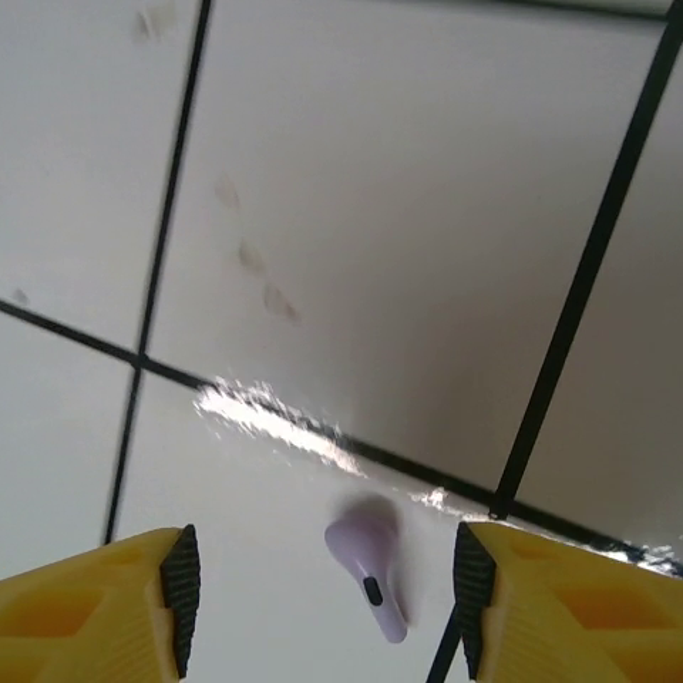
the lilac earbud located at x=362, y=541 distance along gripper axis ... 0.029 m
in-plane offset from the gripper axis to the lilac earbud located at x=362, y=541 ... 0.009 m to the right, 0.027 m down
